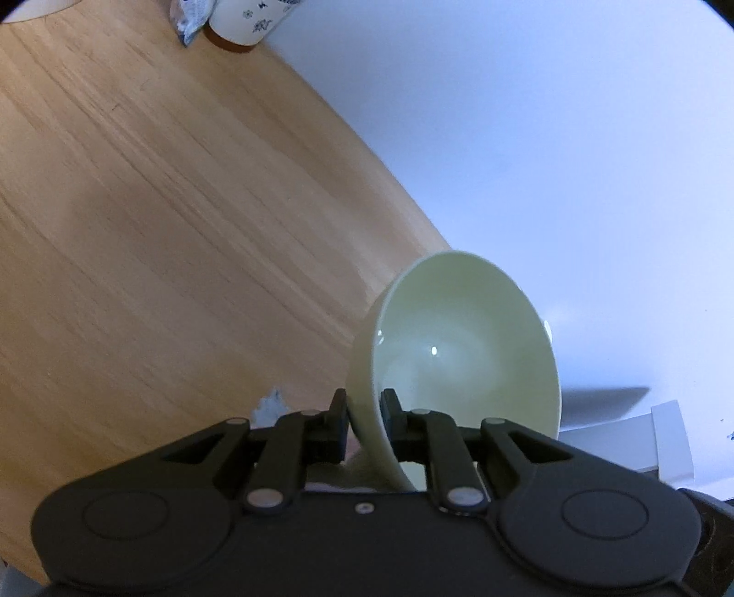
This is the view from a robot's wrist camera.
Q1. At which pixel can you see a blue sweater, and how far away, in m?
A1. not visible

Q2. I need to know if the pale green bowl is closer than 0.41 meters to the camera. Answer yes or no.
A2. yes

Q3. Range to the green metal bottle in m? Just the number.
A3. not found

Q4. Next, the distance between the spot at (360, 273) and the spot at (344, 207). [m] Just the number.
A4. 0.074

